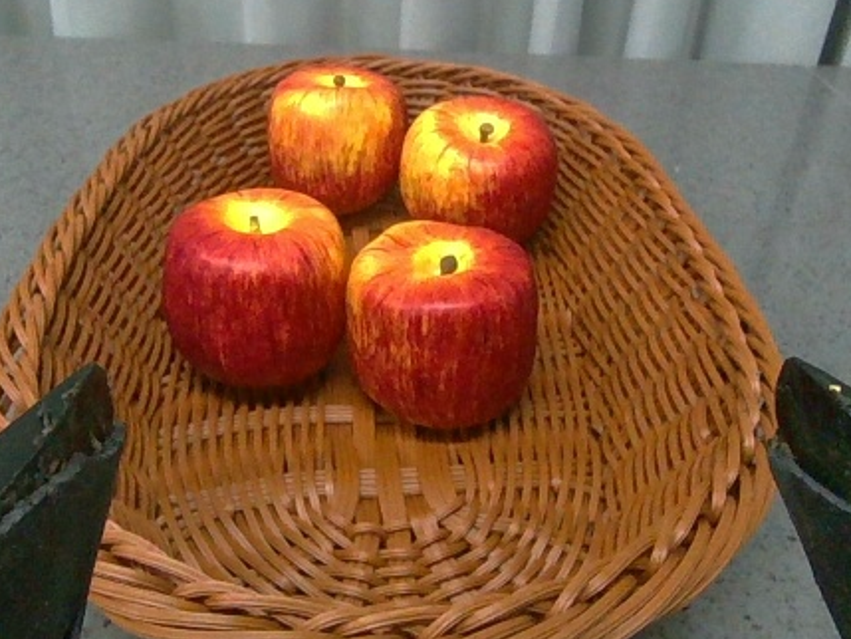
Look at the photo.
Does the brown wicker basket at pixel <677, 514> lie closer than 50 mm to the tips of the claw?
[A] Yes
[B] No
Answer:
B
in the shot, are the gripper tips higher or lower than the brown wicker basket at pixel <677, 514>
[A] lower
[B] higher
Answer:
B
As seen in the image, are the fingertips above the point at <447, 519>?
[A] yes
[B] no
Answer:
A
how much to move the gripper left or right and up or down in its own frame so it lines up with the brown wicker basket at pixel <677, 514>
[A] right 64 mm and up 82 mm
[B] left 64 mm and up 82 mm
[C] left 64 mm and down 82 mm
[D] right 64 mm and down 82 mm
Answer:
D
